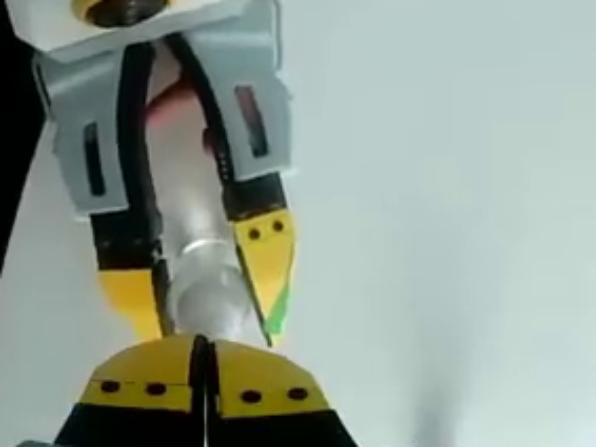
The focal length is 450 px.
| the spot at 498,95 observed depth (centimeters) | 25.2 |
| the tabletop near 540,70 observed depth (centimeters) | 25.7 |
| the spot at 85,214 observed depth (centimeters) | 15.3 |
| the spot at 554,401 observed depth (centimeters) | 30.1 |
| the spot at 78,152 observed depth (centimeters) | 14.8 |
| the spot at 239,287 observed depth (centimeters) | 16.9 |
